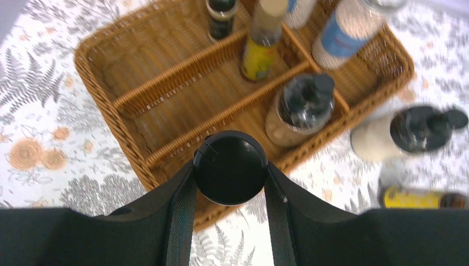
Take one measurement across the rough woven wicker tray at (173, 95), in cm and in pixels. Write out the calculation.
Physical size ≈ 43.0 cm
Edge pixels: (96, 102), (411, 62)
Size in pixels = sqrt((411 - 96)^2 + (102 - 62)^2) = 318 px
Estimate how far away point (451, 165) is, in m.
0.372
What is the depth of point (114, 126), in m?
0.294
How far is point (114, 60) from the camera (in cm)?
35.8
